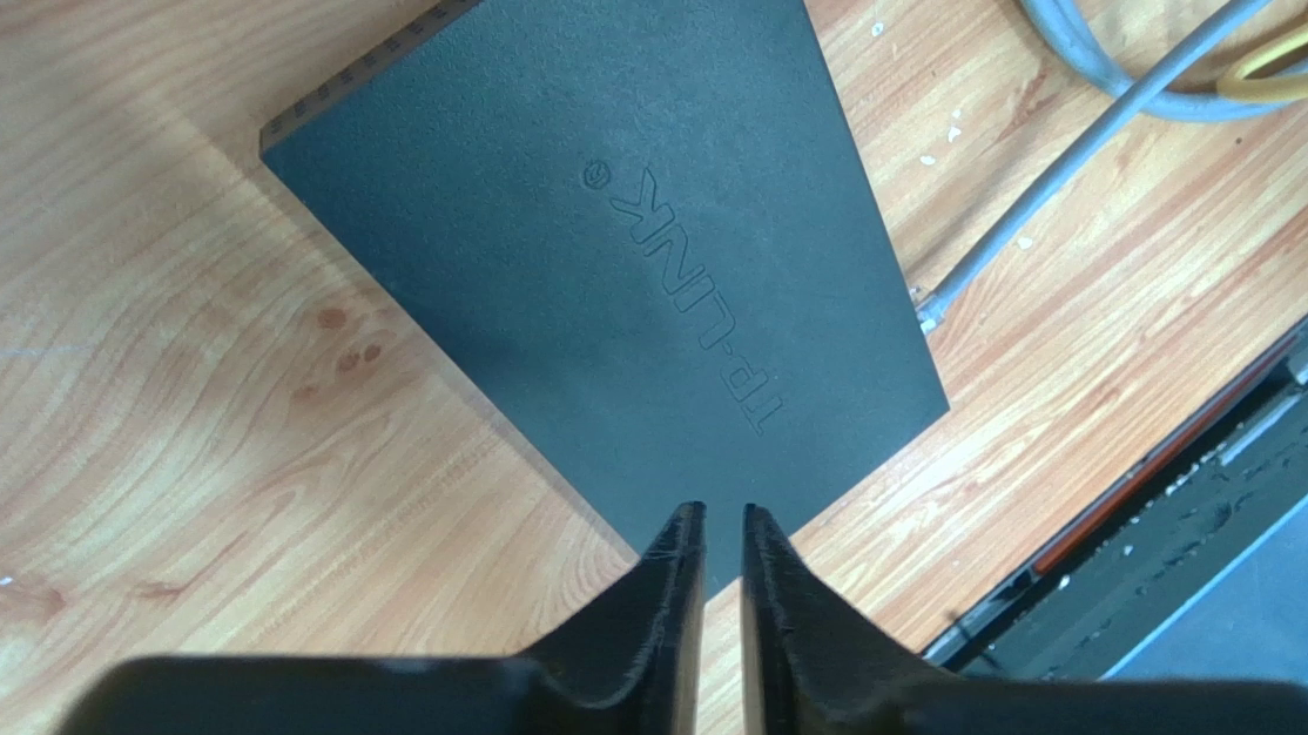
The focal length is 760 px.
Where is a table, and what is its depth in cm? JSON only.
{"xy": [142, 442], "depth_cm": 15.9}
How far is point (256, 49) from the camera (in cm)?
13.6
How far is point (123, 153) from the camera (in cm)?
13.4
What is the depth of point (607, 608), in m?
0.09
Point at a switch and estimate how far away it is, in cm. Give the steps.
Pixel: (618, 265)
Edges: (469, 377), (835, 90)
Apparent size = sqrt((835 - 469)**2 + (377 - 90)**2) = 465 px
Real size ~ 9.9 cm
Depth = focal length * real size / apparent size = 760 * 9.9 / 465 = 16.2 cm
